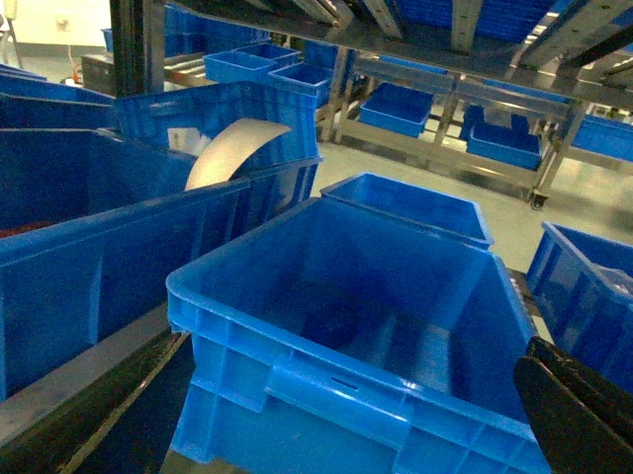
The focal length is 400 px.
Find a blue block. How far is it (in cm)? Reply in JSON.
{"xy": [447, 216], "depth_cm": 103.2}
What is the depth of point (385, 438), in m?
0.265
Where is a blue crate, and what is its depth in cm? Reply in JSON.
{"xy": [581, 272], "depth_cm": 70.8}
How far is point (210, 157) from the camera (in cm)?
68.1
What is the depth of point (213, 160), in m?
0.676
